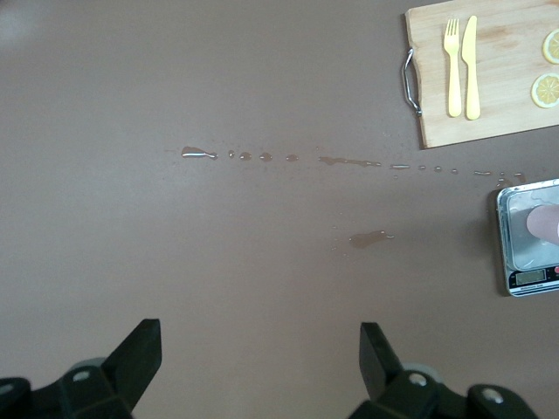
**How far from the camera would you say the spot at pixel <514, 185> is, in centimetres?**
61.6 centimetres

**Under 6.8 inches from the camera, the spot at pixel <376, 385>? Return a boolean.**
true

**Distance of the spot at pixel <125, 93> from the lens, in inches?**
23.2 inches

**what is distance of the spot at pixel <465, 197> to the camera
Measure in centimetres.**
61.8 centimetres

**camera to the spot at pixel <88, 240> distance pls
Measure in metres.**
0.616 metres

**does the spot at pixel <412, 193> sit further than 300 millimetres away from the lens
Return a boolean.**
true

